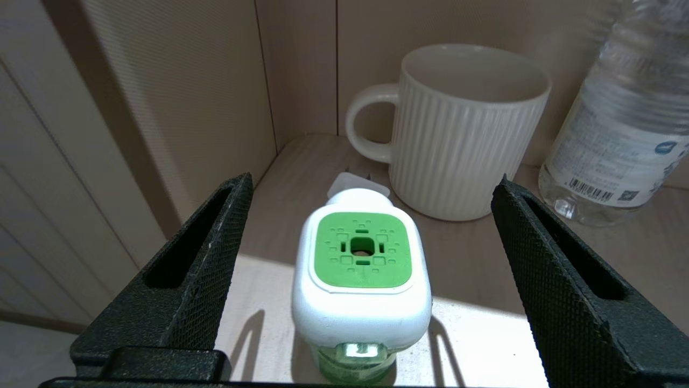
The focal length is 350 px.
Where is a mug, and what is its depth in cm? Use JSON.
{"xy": [457, 134], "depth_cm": 20.5}
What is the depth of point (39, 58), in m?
0.405
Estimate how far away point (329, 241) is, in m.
0.131
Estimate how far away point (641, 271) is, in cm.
22.2
